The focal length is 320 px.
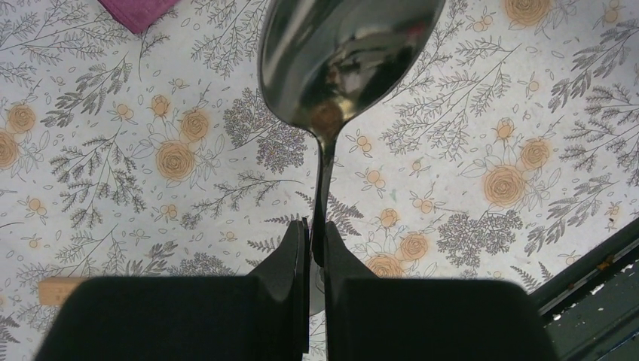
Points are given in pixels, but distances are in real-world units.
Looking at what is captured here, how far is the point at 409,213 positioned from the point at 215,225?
19.5 cm

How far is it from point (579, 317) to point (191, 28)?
0.48m

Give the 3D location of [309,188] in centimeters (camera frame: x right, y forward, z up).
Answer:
(-1.2, 32.1, -0.4)

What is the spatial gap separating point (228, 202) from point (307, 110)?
22.7cm

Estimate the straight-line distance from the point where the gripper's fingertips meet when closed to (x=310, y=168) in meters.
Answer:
0.17

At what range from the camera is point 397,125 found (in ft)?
1.02

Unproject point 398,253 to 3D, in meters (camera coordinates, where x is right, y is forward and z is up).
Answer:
(0.078, 0.327, -0.071)

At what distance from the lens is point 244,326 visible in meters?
0.03

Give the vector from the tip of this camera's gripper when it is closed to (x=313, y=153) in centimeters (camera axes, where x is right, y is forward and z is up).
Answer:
(-0.6, 16.8, 4.9)

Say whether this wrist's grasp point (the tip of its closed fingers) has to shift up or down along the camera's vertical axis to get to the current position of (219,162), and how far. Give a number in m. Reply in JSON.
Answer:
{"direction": "up", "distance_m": 0.040}

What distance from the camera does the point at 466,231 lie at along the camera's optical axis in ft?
1.06

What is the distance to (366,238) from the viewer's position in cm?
32.6

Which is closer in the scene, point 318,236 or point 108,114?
point 318,236

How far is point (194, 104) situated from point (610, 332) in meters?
0.48

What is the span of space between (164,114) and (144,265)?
15.8 cm

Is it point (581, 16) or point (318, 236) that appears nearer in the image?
point (318, 236)

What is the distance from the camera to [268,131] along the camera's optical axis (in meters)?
0.32

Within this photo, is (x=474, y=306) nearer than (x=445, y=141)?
Yes

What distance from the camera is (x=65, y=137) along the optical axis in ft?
1.06

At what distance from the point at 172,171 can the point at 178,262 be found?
96 mm

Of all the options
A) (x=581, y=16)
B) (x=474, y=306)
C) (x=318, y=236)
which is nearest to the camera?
(x=474, y=306)

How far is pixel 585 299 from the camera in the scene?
1.070ft

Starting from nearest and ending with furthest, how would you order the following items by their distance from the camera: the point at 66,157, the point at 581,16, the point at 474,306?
the point at 474,306, the point at 581,16, the point at 66,157

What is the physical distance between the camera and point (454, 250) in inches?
12.78

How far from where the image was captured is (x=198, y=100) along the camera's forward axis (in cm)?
31.4

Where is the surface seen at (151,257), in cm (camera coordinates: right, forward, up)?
(-17.6, 33.5, -7.7)

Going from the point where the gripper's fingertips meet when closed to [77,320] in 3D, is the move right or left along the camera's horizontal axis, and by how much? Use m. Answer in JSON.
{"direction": "left", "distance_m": 0.022}
